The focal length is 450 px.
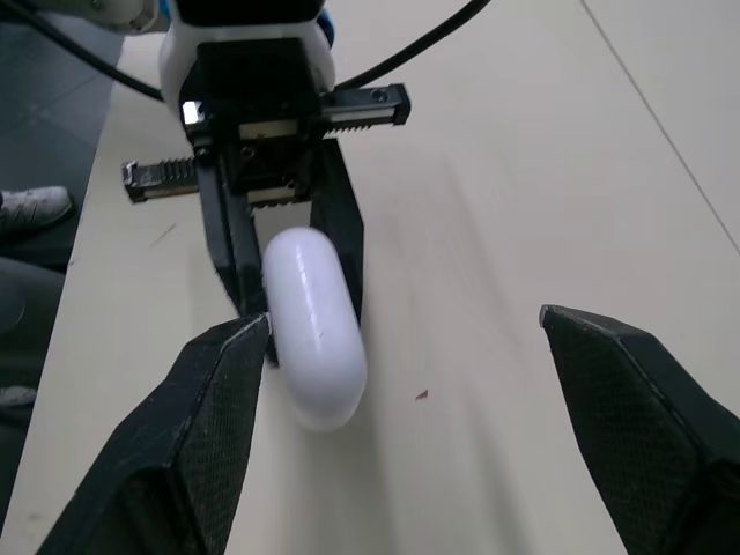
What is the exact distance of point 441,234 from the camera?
259 millimetres

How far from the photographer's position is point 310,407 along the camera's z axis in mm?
102

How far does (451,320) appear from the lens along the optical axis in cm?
23.3

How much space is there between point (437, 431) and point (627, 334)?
13.9 centimetres

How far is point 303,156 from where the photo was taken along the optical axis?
15.5cm

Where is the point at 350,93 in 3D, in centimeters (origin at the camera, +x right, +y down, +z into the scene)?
(-0.7, -6.4, 15.6)

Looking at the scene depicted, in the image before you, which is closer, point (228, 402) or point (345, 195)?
point (228, 402)

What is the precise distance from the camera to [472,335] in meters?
0.231

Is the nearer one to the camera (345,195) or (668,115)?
(345,195)

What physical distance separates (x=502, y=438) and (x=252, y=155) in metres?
0.160

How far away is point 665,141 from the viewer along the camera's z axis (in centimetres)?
33.5

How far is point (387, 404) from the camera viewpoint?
8.13 inches

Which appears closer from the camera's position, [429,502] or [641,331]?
[641,331]

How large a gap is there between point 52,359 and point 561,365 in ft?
0.679

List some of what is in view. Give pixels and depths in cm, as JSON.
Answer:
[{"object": "case", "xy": [315, 325], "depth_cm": 10.5}]

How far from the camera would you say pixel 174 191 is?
16.0 cm

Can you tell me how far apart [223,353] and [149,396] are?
1.3cm

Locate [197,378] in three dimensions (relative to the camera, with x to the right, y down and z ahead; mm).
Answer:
(-27, 15, 69)
